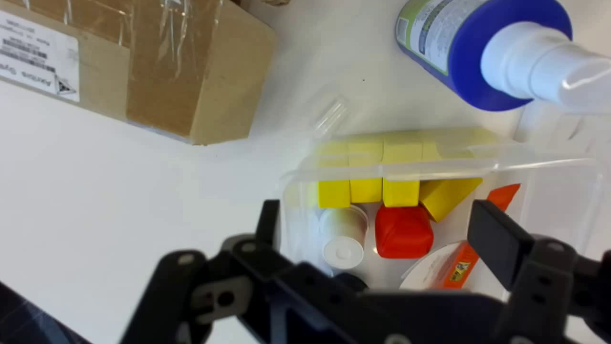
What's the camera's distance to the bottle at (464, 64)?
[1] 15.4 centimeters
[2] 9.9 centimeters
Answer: 1
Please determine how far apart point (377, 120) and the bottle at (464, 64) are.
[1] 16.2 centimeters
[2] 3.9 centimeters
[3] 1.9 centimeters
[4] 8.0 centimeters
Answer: 1
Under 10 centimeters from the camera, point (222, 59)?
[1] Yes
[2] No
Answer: 2
